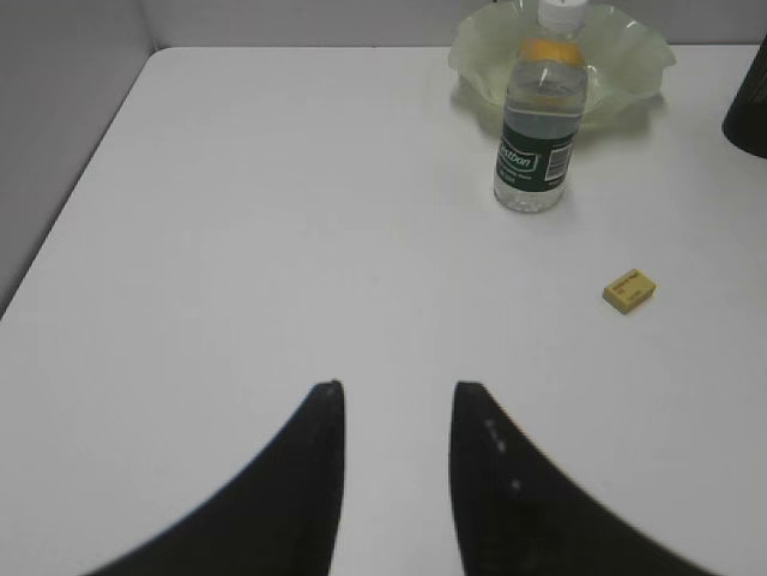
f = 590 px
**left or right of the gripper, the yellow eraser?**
Right.

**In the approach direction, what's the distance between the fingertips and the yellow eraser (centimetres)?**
29.7 centimeters.

